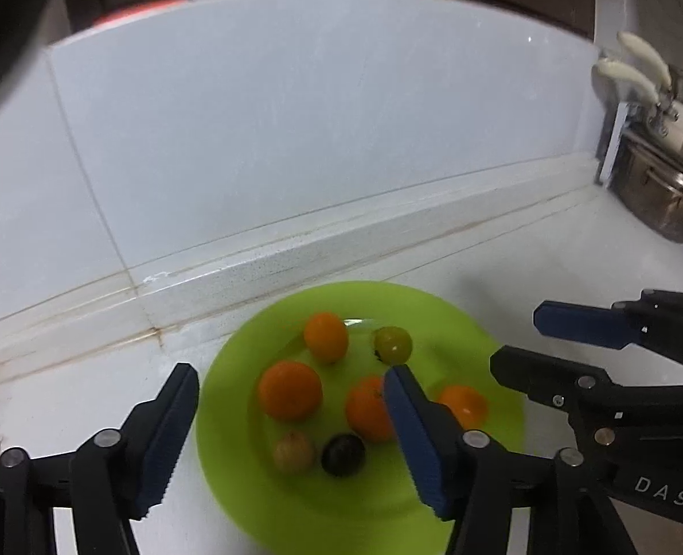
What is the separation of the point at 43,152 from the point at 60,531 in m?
0.262

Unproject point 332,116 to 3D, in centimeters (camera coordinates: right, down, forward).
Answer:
(-0.4, -12.2, 24.7)

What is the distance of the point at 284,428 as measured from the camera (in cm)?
21.0

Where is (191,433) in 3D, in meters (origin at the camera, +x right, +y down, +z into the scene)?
(-0.099, 0.107, 0.208)

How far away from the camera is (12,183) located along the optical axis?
15.2 cm

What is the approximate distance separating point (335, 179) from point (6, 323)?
32.1 centimetres

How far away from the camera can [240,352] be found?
24.0cm

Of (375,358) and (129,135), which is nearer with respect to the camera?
(129,135)

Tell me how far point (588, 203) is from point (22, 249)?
697mm

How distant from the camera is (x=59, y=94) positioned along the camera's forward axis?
0.463 feet

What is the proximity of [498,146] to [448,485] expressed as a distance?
0.377 m

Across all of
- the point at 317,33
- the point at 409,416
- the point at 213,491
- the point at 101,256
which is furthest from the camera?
the point at 101,256

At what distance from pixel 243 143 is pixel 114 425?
0.231 m

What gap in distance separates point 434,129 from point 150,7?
0.255 metres

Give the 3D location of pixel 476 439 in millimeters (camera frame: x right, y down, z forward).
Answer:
(36, 41, 78)

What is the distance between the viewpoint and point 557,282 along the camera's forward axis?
32.3cm

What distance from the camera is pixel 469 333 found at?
253mm

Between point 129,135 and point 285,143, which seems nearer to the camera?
point 129,135

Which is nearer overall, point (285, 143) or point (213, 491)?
point (213, 491)

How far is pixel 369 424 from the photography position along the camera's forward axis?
0.632ft

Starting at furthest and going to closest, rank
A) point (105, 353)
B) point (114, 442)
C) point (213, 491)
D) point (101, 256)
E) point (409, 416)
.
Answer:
point (105, 353), point (101, 256), point (213, 491), point (409, 416), point (114, 442)

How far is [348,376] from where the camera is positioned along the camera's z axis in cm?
24.3

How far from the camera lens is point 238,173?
24.1 cm
